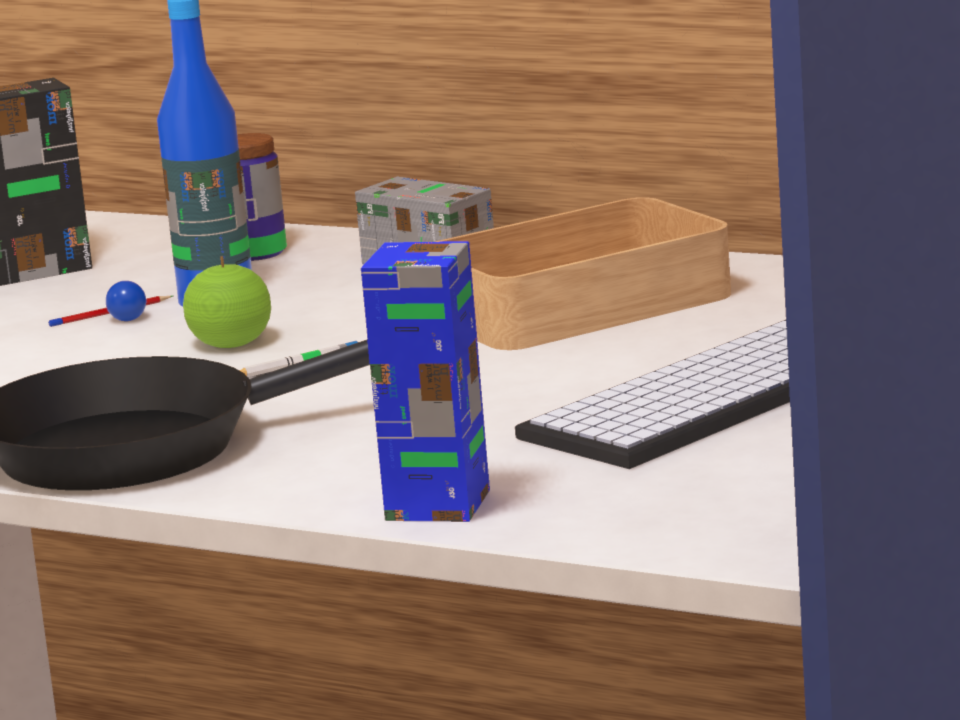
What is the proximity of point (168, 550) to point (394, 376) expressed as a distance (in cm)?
121.0

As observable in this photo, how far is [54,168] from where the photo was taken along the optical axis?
2.98 m

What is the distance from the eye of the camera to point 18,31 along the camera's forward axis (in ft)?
10.60

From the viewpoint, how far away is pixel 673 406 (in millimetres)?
2398

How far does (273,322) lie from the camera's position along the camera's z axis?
9.129 ft

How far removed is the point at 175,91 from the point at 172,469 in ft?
1.79

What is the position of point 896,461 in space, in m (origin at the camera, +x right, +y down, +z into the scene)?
(0.306, 0.075, 2.134)

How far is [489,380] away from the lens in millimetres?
2558

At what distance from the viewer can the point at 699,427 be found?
2.36 meters

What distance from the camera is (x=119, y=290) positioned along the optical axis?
2.81m

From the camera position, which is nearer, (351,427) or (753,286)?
(351,427)

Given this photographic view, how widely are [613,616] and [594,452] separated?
0.79 m

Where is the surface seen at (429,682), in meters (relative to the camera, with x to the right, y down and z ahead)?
(-0.056, 0.360, 3.235)

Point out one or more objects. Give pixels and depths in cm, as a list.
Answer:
- box [419, 212]: 288.1 cm

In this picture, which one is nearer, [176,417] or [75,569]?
[176,417]

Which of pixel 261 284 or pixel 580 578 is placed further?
pixel 261 284

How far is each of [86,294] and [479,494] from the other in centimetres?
80.1

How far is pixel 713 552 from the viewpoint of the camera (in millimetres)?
2128
